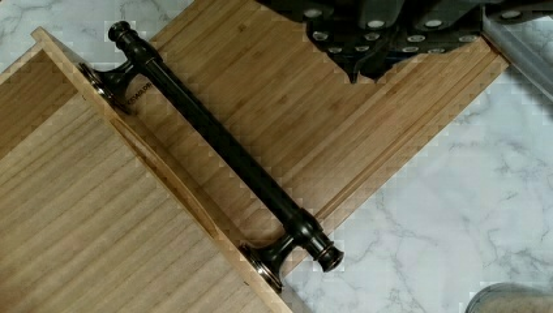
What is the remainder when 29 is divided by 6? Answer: The remainder is 5.
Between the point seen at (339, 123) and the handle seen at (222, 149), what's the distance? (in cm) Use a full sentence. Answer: Taking depth into account, the point seen at (339, 123) and the handle seen at (222, 149) are 13.5 centimeters apart.
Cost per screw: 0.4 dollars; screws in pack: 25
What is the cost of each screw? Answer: Each screw costs 0.4 dollars.
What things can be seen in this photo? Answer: There is a wooden box or drawer with a dark metal handle, a marbled white surface, part of a black gripper, and an object partly in view at the bottom right.
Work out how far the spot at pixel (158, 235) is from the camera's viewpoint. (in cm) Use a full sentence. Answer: Looking through the camera, the spot at pixel (158, 235) is about 42.2 centimeters away.
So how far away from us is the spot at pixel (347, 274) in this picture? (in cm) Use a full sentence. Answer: From the lens, the spot at pixel (347, 274) is about 42.2 centimeters away.
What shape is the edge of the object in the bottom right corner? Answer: Curved, like part of a circle
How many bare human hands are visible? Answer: None
